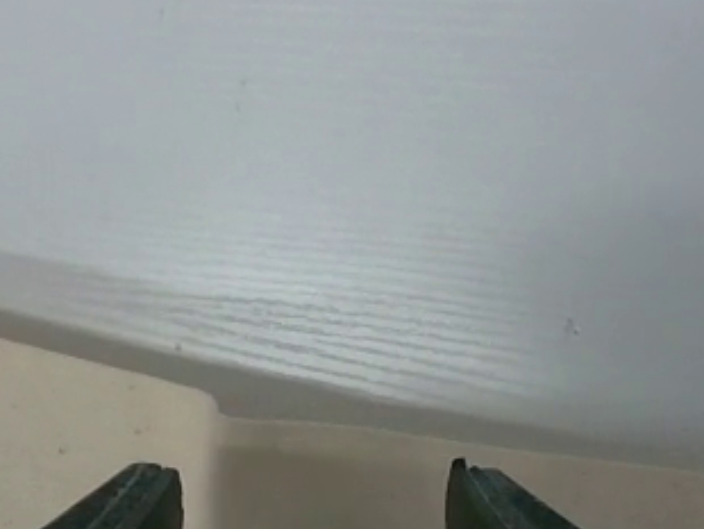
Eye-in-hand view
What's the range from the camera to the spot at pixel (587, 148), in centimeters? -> 21.3
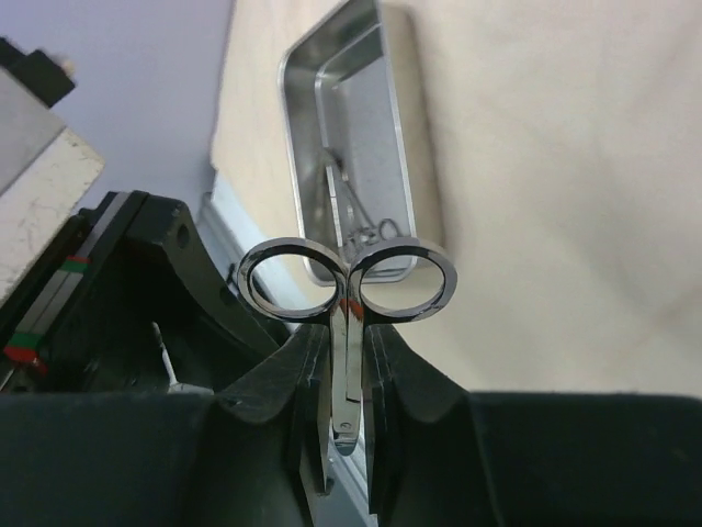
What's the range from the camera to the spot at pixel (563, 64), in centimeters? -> 27.0
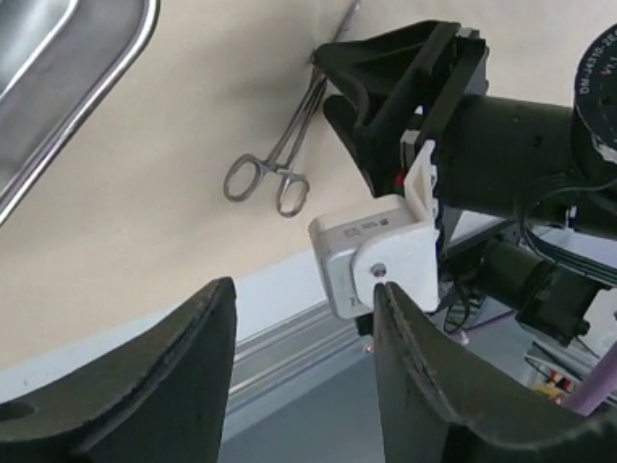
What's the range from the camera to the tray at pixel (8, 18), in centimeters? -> 24.8
